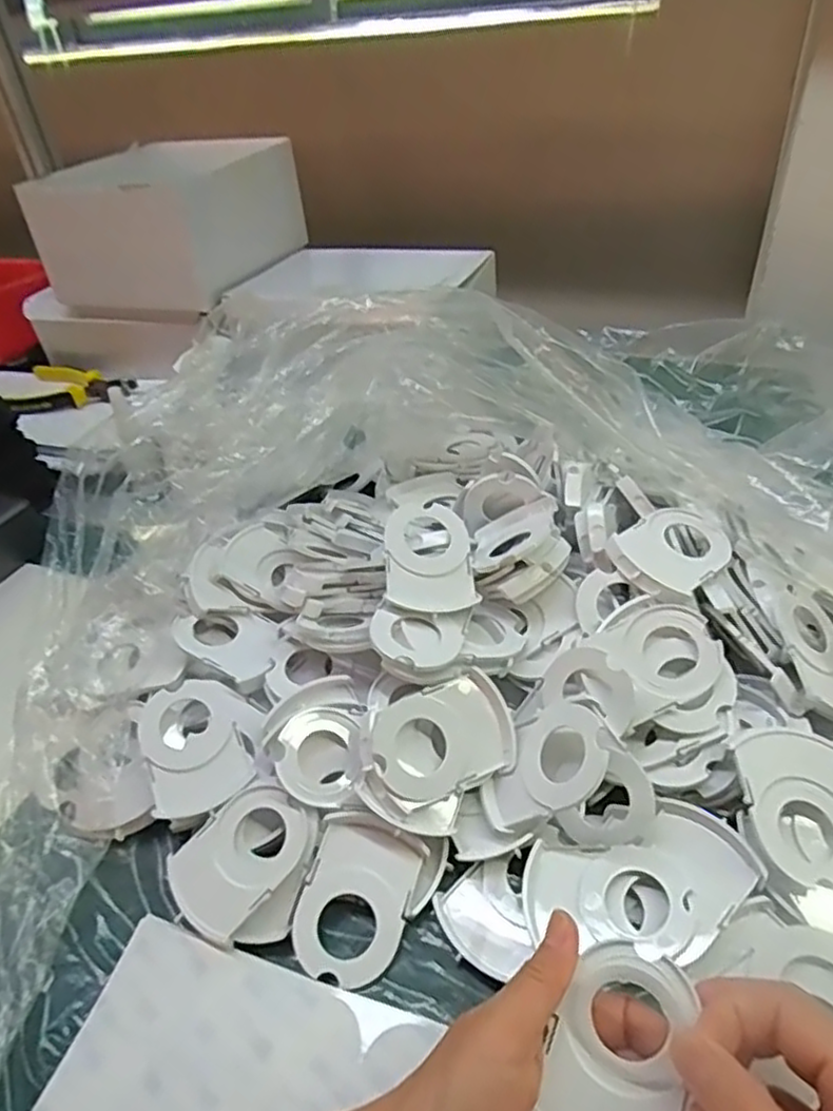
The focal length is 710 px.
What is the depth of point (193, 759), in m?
0.409
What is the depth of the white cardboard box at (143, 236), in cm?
81.0
